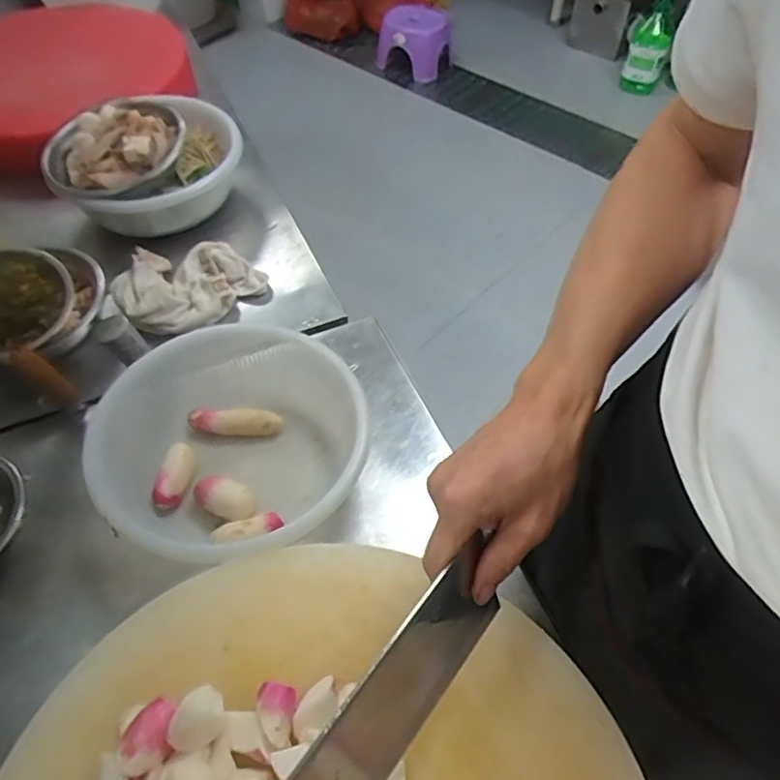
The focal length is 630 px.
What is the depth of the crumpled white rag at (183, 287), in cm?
77.2
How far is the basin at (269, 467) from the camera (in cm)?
60.2
